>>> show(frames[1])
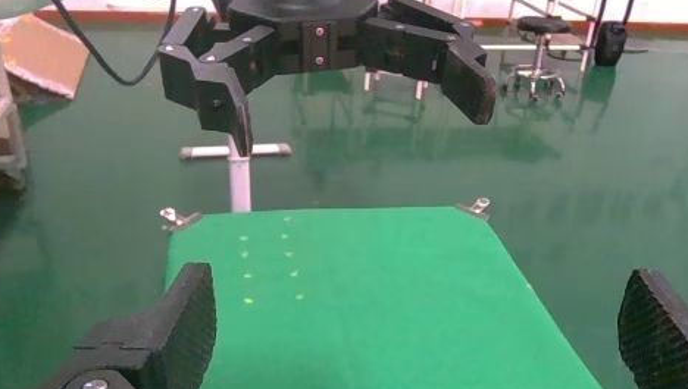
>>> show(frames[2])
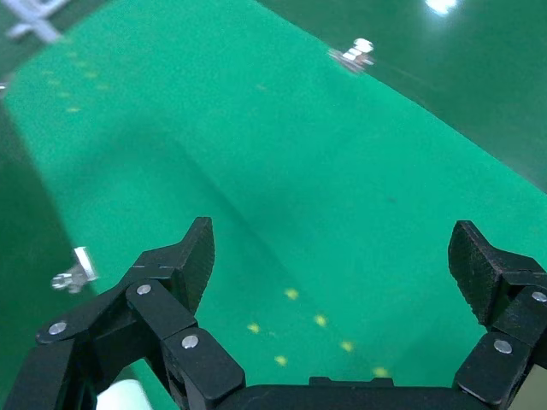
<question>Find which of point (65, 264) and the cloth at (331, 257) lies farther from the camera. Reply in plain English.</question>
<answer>Between point (65, 264) and the cloth at (331, 257), the one lying at greater depth is point (65, 264).</answer>
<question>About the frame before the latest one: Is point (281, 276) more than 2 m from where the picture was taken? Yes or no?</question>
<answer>no</answer>
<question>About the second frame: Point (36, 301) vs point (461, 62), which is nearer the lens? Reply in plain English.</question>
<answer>Point (36, 301) and point (461, 62) differ in depth, and the closer of them is point (461, 62).</answer>
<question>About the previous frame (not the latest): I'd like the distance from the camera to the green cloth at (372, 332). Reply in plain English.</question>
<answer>The estimated depth of the green cloth at (372, 332) from the camera is 0.955 m.</answer>
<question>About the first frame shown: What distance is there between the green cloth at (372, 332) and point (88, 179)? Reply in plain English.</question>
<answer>The 3D distance between the green cloth at (372, 332) and point (88, 179) comes to 2.154 m.</answer>
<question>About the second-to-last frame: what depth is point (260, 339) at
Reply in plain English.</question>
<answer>Point (260, 339) has a depth from the camera of 0.944 m.</answer>
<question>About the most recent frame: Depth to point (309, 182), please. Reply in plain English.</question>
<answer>The range from the camera to point (309, 182) is 0.601 m.</answer>
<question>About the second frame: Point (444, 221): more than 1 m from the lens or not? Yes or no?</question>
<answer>no</answer>
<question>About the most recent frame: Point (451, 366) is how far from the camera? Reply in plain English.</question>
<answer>Point (451, 366) lies at roughly 0.431 m from the camera.</answer>
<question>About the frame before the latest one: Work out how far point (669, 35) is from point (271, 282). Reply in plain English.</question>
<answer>In the real scene, point (669, 35) and point (271, 282) are separated by 5.047 m, point to point.</answer>
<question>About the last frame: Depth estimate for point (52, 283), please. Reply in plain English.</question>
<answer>From where the picture was taken, point (52, 283) is about 0.737 m away.</answer>
